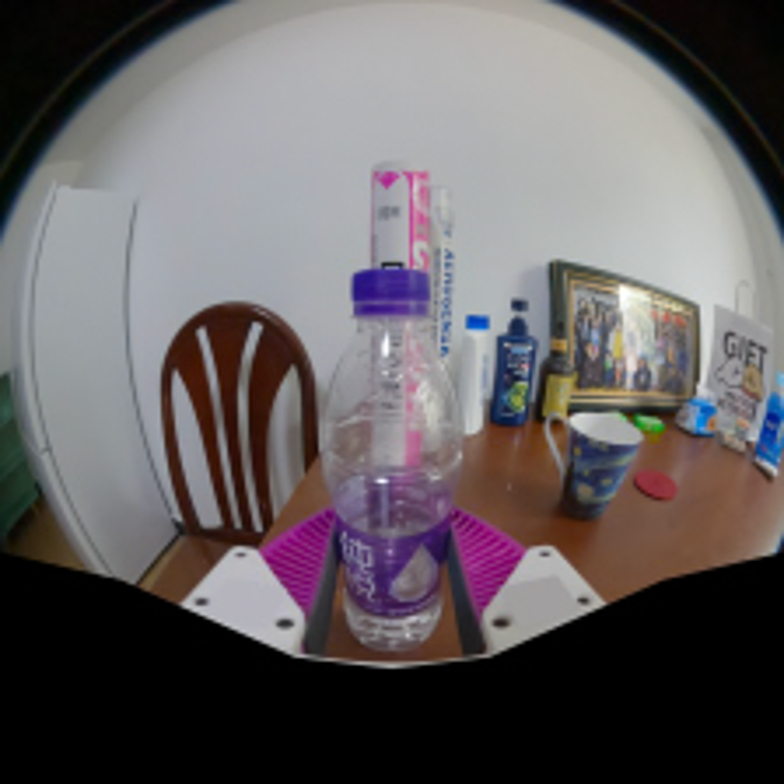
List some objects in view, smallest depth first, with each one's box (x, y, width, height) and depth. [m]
1. blue patterned mug: [546, 413, 94, 105]; 0.241 m
2. pink and white canister: [371, 161, 59, 112]; 0.273 m
3. white bottle: [458, 315, 32, 119]; 0.487 m
4. green plastic object: [634, 413, 31, 28]; 0.496 m
5. dark blue pump bottle: [490, 298, 49, 129]; 0.511 m
6. dark glass bottle: [536, 336, 38, 84]; 0.529 m
7. wooden chair: [161, 301, 157, 245]; 0.569 m
8. framed group photo: [550, 259, 150, 154]; 0.592 m

